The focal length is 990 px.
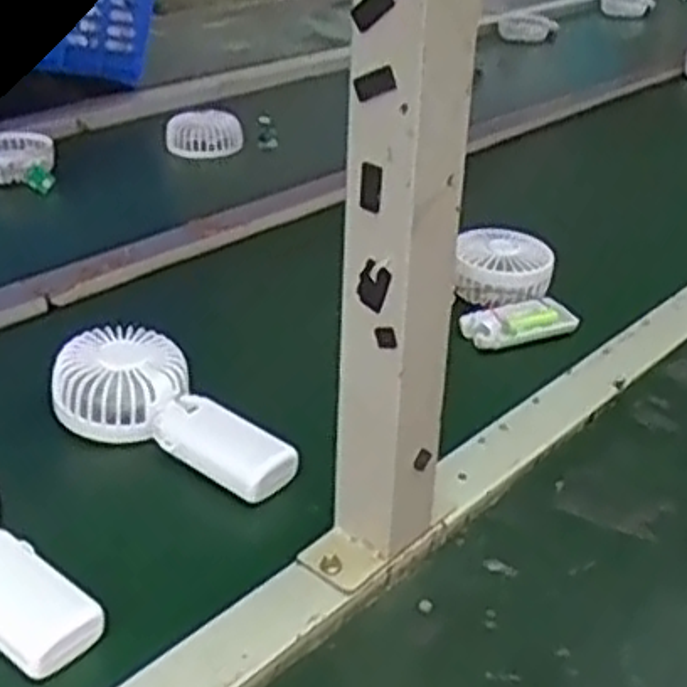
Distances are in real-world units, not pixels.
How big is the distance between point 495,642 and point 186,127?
797 millimetres

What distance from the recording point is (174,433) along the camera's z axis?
62.2 centimetres

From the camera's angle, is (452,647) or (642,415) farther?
(642,415)

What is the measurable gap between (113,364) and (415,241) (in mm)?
274

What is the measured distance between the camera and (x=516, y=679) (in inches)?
19.03

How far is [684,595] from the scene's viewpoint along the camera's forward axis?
21.03 inches

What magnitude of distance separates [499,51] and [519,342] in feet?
3.438

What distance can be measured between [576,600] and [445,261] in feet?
0.655

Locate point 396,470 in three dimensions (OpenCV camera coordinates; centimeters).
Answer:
(2.8, 6.6, 51.4)

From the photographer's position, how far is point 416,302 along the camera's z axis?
18.50 inches

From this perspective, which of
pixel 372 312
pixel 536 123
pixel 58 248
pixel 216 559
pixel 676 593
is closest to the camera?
pixel 372 312

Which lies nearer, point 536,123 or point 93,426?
point 93,426

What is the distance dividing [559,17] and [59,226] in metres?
1.047

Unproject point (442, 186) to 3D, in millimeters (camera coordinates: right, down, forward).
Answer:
(45, -72, 455)

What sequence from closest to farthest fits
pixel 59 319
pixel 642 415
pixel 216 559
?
1. pixel 216 559
2. pixel 642 415
3. pixel 59 319

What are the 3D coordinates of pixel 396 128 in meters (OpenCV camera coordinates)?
(0.023, -0.094, 0.431)

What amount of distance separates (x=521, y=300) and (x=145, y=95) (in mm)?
730

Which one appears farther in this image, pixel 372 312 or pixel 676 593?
pixel 676 593

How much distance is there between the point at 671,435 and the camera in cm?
64.8

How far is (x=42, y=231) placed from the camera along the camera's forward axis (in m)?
1.110

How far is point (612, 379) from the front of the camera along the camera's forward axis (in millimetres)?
724

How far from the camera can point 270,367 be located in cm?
86.7

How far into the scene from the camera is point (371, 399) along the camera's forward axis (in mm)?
503
